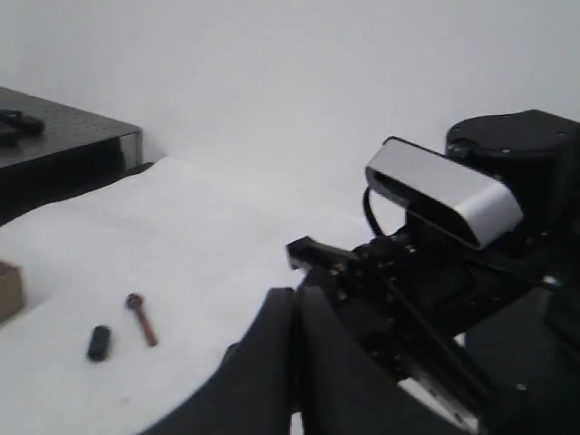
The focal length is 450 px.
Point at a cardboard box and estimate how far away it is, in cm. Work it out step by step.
Position in the image: (13, 301)
Opposite edges: (12, 265), (12, 315)
Apparent span = 315 - 265 = 50 px
Physical span ≈ 5.0 cm
Depth = focal length × physical span / apparent span = 450 × 5.0 / 50 = 45.0 cm
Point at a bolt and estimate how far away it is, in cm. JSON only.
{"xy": [133, 303], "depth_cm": 48.4}
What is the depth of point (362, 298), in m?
0.214
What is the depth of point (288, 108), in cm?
75.1
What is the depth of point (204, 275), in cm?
56.5
